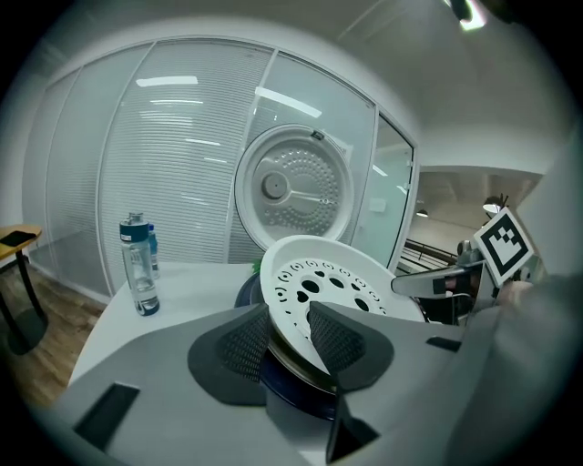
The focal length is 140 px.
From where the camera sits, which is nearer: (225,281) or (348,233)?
(225,281)

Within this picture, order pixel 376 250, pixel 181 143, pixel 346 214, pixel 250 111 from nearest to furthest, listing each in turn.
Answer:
pixel 346 214
pixel 181 143
pixel 250 111
pixel 376 250

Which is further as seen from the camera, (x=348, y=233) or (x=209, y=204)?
(x=348, y=233)

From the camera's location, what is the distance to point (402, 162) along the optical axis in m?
1.412

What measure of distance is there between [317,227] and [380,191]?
157.1 cm

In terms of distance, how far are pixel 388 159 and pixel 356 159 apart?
2.211ft

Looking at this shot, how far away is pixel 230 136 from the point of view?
73.0cm

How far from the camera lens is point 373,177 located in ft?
4.327

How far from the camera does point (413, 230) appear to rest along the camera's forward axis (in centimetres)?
383.1

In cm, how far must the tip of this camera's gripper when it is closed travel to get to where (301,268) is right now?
7.4

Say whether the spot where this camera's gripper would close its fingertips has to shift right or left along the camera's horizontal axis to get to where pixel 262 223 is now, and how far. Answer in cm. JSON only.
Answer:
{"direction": "left", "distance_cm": 5.6}

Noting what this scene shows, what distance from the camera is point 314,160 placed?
10.29 inches

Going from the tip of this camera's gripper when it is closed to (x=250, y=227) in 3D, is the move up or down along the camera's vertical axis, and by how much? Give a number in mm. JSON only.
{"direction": "up", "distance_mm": 65}

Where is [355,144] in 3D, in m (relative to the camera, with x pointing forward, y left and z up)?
(1.033, -0.586, 0.815)

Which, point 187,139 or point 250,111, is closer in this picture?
point 187,139

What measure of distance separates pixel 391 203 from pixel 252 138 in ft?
5.664

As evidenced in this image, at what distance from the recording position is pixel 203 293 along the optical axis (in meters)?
0.396

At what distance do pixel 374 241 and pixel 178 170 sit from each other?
86.38 inches

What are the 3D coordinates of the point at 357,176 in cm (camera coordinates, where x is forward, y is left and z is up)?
(112.4, -61.2, 53.9)

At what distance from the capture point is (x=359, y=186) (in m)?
1.160

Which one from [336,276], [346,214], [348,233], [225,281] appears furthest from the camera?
[348,233]

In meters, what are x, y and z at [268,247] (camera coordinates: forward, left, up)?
(0.241, 0.038, -0.021)

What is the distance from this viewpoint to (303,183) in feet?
0.859

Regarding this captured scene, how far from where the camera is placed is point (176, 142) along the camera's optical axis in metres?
0.620

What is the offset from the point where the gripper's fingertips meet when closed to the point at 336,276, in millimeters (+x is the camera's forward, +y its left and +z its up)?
(93, -64, -10)

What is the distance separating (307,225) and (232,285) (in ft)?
1.262

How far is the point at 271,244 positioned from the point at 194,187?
2.676 feet
